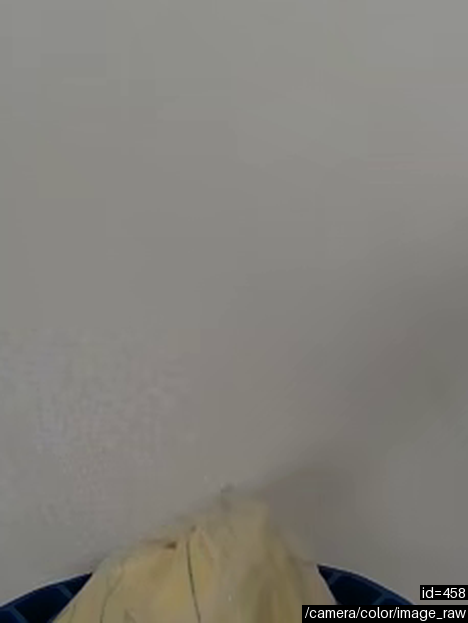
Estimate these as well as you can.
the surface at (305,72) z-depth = 6.6 inches
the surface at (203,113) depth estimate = 6.6 inches
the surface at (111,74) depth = 6.6 inches
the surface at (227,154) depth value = 6.5 inches
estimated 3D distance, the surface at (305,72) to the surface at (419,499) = 3.5 inches
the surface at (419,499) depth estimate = 6.1 inches
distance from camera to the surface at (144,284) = 6.4 inches
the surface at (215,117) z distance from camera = 6.6 inches
